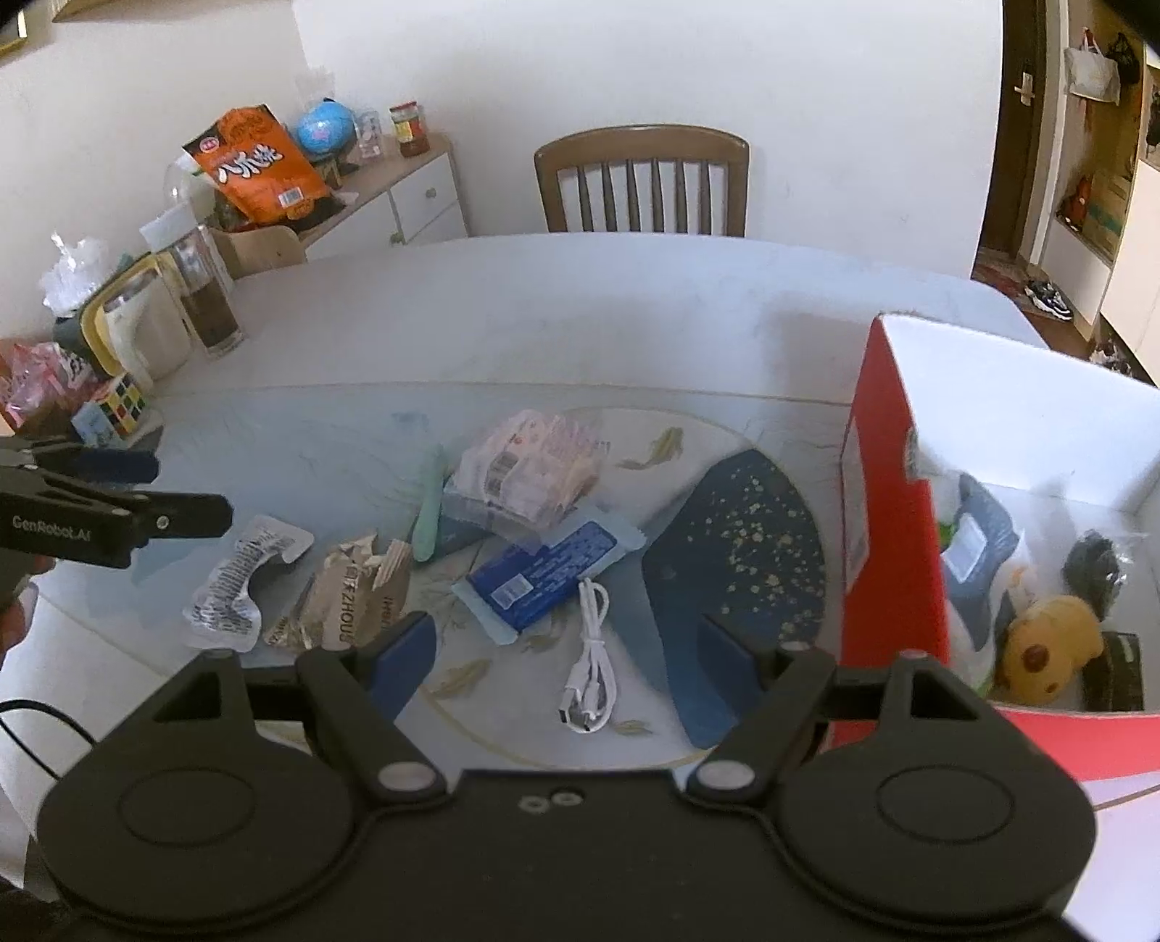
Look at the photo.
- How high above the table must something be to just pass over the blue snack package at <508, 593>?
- It reaches 1.6 centimeters.
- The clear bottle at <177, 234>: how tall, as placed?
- I'd say 18.4 centimeters.
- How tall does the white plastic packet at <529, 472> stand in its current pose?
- It stands 4.4 centimeters high.
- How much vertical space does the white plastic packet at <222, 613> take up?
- It stands 1.8 centimeters high.
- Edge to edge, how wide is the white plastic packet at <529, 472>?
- The white plastic packet at <529, 472>: about 7.1 centimeters.
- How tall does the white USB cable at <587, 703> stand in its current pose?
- It's 1.8 centimeters tall.
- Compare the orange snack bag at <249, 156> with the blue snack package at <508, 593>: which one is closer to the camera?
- The blue snack package is in front.
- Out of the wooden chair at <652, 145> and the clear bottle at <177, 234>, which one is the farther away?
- The more distant is the wooden chair.
